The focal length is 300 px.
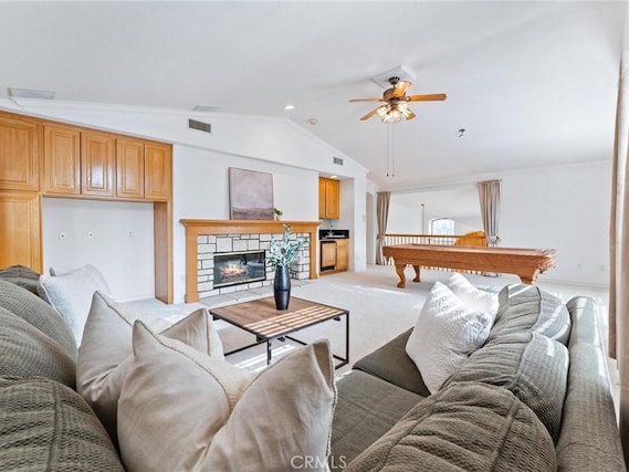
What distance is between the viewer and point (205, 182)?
4764 mm

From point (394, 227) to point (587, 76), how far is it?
25.7ft

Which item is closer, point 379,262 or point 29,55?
point 29,55

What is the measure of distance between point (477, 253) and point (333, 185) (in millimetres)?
3744

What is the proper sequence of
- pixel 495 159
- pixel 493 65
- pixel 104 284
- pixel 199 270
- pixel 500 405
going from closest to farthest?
pixel 500 405
pixel 104 284
pixel 493 65
pixel 199 270
pixel 495 159

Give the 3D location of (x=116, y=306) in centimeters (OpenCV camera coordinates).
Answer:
(-69, 25, 102)

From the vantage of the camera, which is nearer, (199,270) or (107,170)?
(107,170)

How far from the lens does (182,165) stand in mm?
4489

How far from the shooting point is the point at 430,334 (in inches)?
58.9

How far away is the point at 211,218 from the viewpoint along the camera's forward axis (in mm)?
4865

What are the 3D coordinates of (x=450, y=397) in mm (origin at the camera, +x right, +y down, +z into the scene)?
(305, 364, 692)

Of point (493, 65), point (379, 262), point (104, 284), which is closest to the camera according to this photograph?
point (104, 284)

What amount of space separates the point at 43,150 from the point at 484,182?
7691 millimetres

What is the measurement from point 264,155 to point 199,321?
4802mm

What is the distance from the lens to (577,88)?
3797 millimetres

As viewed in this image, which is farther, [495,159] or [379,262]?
[379,262]

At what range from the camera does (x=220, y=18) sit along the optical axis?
7.79ft

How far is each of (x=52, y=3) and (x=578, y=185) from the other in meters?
7.74

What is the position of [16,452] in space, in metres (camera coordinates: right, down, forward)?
(-0.44, 0.32, 0.43)

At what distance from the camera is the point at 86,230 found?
3978 millimetres

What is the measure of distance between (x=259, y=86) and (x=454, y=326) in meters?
3.64

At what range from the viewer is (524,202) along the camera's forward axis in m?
6.40

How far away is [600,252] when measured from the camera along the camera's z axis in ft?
18.4
